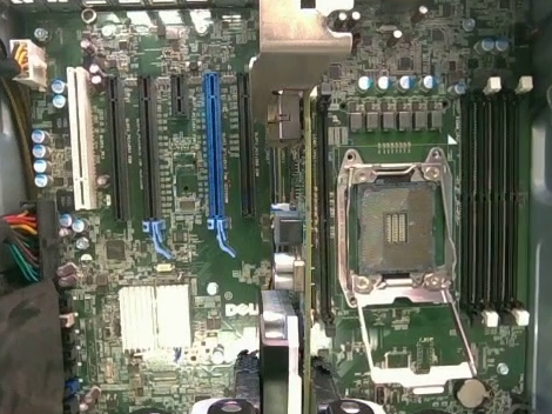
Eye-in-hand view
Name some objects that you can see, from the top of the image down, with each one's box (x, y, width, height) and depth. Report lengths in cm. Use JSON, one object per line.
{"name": "multicolored wire bundle", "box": [13, 44, 16, 29], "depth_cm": 26.4}
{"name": "white pci slot", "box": [67, 67, 30, 144], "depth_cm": 28.1}
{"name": "blue pcie slot", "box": [203, 72, 33, 186], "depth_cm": 28.8}
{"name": "black memory slot", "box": [237, 74, 19, 144], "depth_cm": 29.7}
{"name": "black memory slot", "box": [170, 74, 18, 42], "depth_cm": 29.0}
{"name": "black memory slot", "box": [107, 76, 25, 145], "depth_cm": 29.2}
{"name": "black memory slot", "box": [139, 76, 22, 144], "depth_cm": 29.0}
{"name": "black memory slot", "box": [490, 94, 15, 216], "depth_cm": 30.2}
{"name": "black memory slot", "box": [315, 95, 19, 230], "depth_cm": 30.5}
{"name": "black memory slot", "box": [497, 95, 14, 213], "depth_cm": 30.4}
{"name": "black memory slot", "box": [509, 98, 14, 207], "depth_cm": 30.1}
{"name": "black memory slot", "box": [480, 98, 14, 210], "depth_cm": 30.1}
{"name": "black memory slot", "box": [459, 98, 14, 211], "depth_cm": 30.7}
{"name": "black memory slot", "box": [466, 98, 16, 212], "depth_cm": 30.2}
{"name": "metal cpu socket", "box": [355, 180, 83, 95], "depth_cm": 30.5}
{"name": "multicolored wire bundle", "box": [4, 212, 36, 70], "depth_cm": 26.7}
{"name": "white heatsink", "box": [119, 285, 72, 65], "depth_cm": 30.2}

